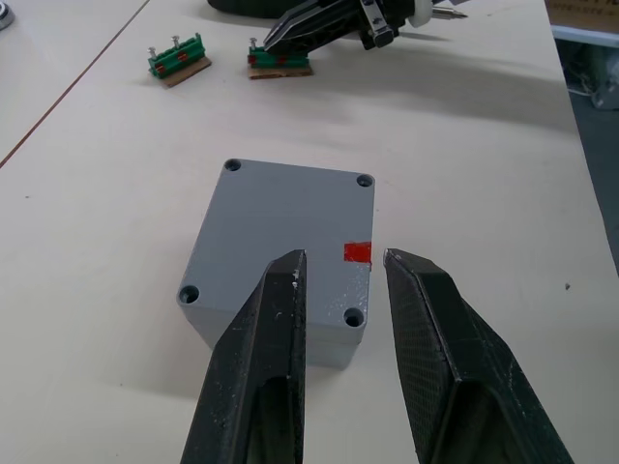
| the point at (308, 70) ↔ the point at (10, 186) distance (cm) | 22.9 |
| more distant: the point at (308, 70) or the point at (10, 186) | point at (308, 70) |
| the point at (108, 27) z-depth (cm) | 35.3 |
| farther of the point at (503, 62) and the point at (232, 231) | point at (503, 62) |
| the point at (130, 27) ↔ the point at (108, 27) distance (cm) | 2.1 |
